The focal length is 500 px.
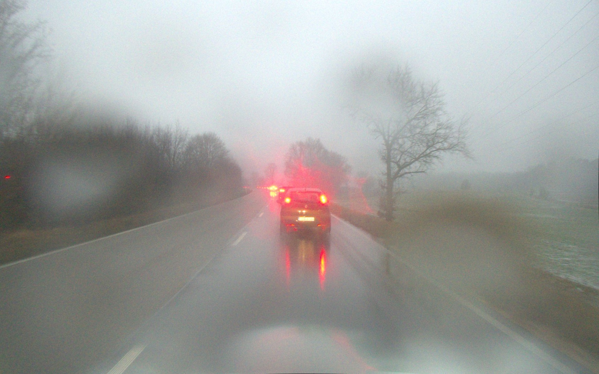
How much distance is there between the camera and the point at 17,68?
26.2m

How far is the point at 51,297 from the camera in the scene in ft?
22.6

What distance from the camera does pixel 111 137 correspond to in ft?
125

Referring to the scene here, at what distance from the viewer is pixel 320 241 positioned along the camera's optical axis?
15.4m

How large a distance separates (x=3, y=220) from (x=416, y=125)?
2133cm

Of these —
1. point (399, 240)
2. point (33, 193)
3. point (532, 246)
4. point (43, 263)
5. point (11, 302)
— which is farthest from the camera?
point (532, 246)

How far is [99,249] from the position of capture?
12.1 m

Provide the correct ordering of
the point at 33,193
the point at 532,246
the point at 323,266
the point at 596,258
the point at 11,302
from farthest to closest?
the point at 532,246 > the point at 596,258 > the point at 33,193 > the point at 323,266 > the point at 11,302

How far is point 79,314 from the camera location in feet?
19.9

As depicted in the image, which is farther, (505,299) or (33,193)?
(33,193)

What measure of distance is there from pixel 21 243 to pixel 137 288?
678 cm

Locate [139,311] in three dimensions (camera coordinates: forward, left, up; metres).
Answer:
(6.43, 2.11, -1.55)

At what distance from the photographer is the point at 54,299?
6781 millimetres

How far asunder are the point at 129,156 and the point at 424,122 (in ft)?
66.8

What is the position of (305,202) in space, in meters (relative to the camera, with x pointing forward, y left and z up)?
(15.57, -0.05, -0.54)

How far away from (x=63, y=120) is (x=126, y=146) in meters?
12.0

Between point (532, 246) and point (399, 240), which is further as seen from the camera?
point (532, 246)

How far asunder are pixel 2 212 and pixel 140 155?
20278 mm

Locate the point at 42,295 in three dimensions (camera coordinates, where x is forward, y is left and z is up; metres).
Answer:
(6.93, 3.60, -1.47)

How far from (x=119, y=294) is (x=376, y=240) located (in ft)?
30.9

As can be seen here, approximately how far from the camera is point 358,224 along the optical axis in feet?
66.1

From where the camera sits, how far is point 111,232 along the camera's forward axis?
1626 cm

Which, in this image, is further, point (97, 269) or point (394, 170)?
point (394, 170)
